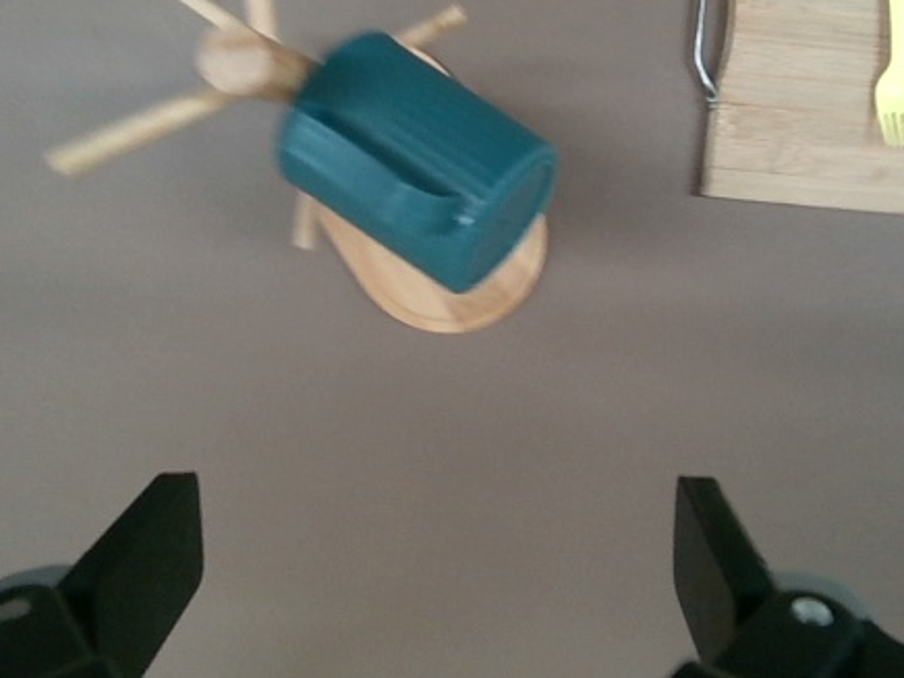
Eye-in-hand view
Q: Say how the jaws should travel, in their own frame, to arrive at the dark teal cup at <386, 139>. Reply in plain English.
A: Measured from the fingertips in the gripper's frame, the dark teal cup at <386, 139> lies 3 cm to the left, 8 cm up and 15 cm forward.
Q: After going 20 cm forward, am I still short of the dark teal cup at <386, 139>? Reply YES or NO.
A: NO
